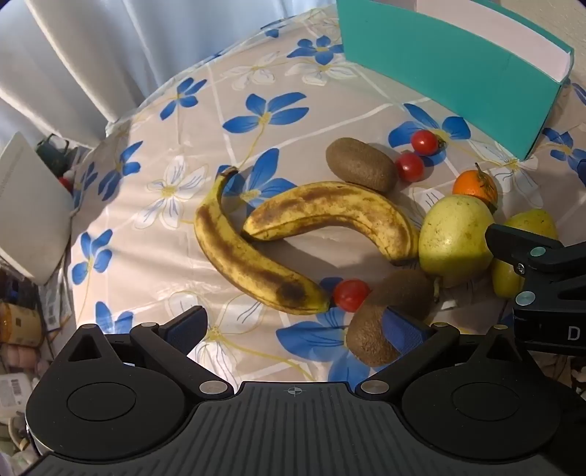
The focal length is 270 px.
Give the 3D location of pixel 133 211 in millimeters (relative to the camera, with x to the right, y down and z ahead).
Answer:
(-203, -39, 305)

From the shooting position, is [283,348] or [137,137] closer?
[283,348]

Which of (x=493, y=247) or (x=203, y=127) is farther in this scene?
(x=203, y=127)

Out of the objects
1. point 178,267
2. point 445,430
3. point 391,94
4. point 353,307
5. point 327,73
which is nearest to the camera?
point 445,430

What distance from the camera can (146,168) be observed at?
334 mm

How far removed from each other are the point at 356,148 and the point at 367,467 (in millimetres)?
220

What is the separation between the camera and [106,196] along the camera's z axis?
13.32 inches

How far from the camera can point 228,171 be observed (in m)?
0.265

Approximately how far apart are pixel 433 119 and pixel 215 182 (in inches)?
9.78

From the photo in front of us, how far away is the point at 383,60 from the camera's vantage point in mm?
284

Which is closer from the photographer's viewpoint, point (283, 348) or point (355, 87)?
point (283, 348)

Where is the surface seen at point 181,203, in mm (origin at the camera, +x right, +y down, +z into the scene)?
(-126, -44, 289)

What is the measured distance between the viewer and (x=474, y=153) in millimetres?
227

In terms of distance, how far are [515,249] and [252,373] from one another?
0.644ft

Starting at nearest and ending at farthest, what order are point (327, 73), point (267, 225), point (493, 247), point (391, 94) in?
point (493, 247), point (267, 225), point (391, 94), point (327, 73)

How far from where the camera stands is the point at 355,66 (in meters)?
0.326

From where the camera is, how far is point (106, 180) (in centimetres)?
35.6

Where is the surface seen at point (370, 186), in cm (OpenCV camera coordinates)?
(6.2, -4.5, 21.2)

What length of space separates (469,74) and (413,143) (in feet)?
0.347

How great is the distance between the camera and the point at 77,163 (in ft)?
1.431

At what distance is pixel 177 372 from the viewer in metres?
0.061

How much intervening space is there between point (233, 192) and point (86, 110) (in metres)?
0.447

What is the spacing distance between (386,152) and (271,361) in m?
0.219
